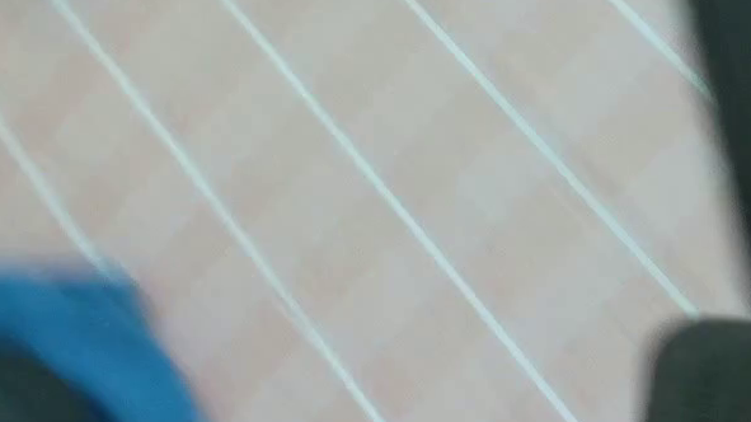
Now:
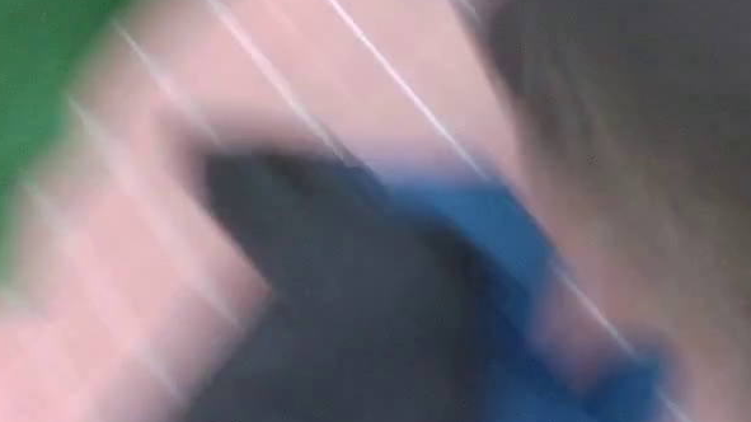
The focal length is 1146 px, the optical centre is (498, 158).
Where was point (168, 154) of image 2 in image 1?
out of view
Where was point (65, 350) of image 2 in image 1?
out of view
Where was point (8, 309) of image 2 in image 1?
out of view
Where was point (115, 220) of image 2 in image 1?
out of view
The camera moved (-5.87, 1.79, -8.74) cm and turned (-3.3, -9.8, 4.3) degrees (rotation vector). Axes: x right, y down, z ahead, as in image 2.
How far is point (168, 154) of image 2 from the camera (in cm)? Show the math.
In image 1: out of view, so can't triangulate
Depth ≈ 62.5 cm
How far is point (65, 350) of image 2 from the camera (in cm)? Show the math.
In image 1: out of view, so can't triangulate
Depth ≈ 64.5 cm
